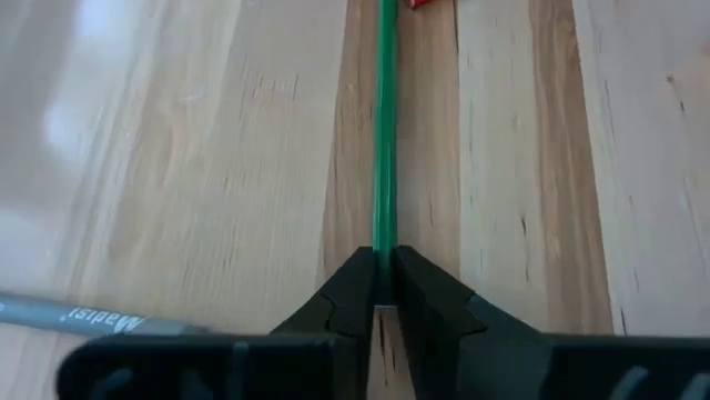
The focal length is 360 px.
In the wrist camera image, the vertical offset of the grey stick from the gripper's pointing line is 10 millimeters down.
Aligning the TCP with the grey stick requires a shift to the left.
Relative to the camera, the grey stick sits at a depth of 105 millimeters.
